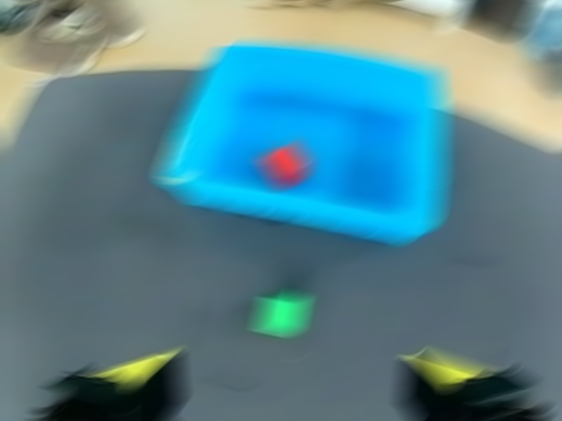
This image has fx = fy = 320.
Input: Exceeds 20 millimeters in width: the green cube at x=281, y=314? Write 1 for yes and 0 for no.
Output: 1
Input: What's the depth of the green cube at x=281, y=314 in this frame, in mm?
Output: Approximately 258 millimeters
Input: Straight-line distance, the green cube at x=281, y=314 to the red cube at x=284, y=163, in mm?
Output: Approximately 135 millimeters
